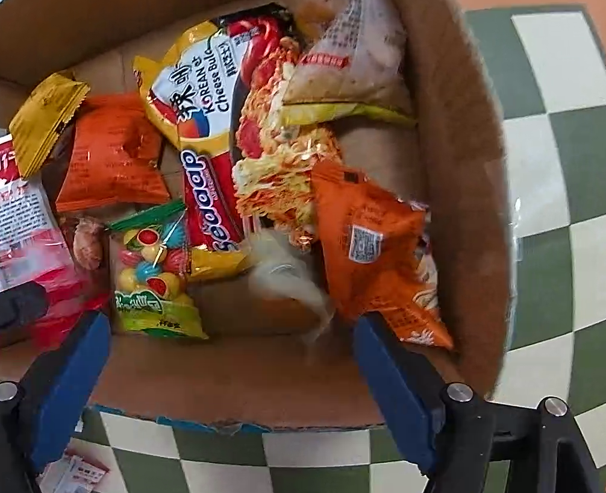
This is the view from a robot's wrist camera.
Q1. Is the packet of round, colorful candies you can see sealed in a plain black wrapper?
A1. No, the candies are in a clear packet with green at the top and bottom.

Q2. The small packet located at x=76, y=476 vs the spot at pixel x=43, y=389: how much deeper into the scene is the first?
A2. 0.243 m.

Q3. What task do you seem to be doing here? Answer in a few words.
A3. Picking or packing snack packets

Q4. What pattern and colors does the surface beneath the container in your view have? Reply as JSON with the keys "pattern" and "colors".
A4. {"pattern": "checkered", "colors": ["green", "white"]}

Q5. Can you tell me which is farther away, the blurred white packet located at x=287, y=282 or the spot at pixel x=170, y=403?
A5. The blurred white packet located at x=287, y=282.

